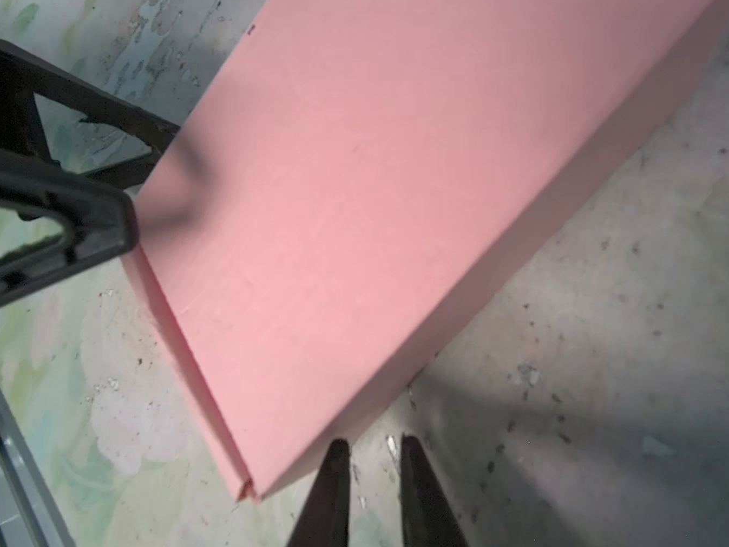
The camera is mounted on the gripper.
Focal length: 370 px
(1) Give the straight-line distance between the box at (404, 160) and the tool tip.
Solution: around 71 millimeters
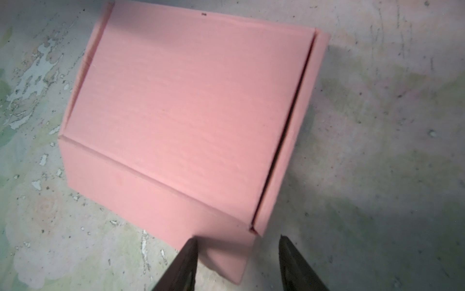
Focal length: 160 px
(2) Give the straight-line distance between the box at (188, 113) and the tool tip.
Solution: around 76 millimeters
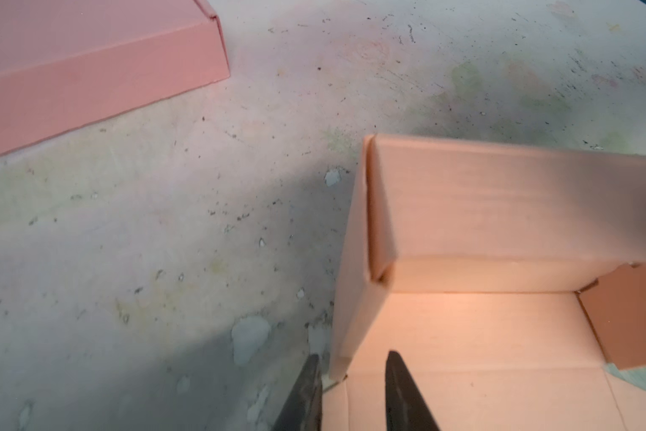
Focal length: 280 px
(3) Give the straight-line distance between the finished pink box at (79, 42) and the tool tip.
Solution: around 221 millimeters
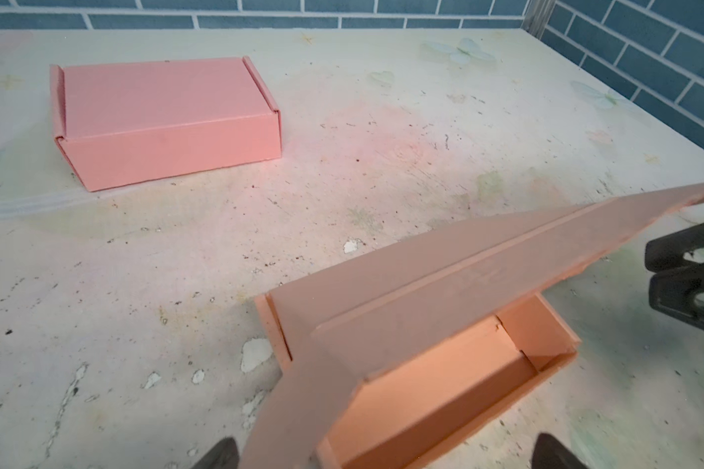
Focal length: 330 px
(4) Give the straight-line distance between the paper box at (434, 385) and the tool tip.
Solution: around 119 millimeters
